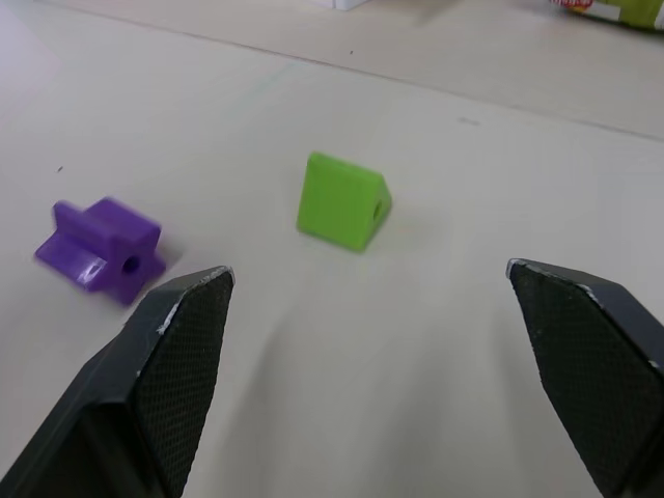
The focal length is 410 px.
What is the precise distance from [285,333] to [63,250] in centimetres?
8.4

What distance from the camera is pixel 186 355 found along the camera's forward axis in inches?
2.83

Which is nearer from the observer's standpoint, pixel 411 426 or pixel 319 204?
pixel 411 426

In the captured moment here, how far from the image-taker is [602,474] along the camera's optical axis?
0.068m

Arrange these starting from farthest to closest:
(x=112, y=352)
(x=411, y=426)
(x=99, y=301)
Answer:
(x=99, y=301), (x=411, y=426), (x=112, y=352)

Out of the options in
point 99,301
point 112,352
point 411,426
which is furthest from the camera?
point 99,301

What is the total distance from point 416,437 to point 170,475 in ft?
0.243

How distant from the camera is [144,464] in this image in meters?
0.061

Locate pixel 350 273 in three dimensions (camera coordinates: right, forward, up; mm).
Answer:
(7, 166, -11)

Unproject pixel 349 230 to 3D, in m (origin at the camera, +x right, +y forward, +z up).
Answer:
(0.007, 0.165, 0.006)

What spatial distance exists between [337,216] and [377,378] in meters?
0.065

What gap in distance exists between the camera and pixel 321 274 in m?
0.166

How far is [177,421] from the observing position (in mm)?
68

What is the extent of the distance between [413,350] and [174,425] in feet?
0.287

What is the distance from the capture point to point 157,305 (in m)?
0.071

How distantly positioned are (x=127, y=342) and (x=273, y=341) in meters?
0.084

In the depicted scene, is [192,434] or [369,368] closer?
[192,434]

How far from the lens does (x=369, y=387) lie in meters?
0.130

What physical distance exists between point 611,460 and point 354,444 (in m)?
0.069

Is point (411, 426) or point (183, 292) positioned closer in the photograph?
point (183, 292)

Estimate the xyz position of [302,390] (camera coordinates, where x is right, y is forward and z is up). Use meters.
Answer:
(-0.010, 0.131, -0.047)

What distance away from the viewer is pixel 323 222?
0.169m

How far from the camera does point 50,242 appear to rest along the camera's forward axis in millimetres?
145
